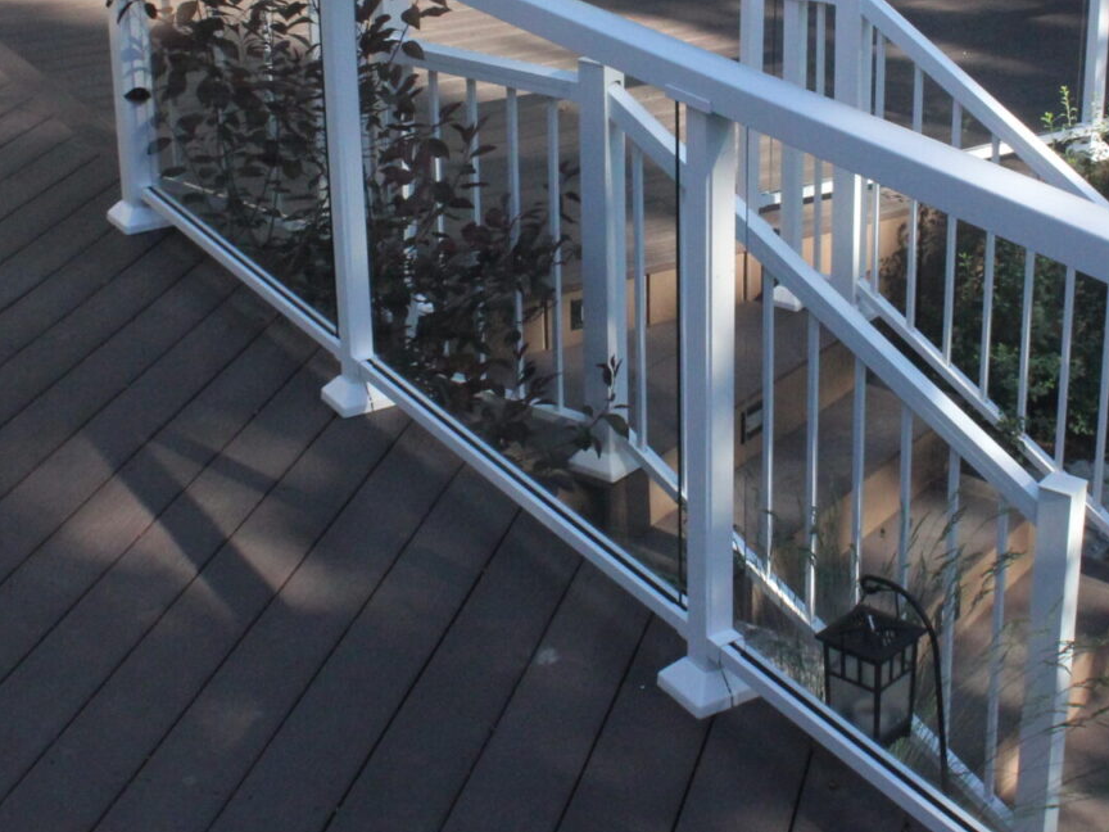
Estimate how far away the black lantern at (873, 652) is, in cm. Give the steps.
Edges: (883, 577), (884, 744)
Real span ≈ 21.7 cm
Span in the image = sqrt((884 - 883)^2 + (744 - 577)^2) = 167 px
Focal length ≈ 1970 px
Distance = focal length * real span / span in the image = 1970 * 21.7 / 167 = 256.0 cm
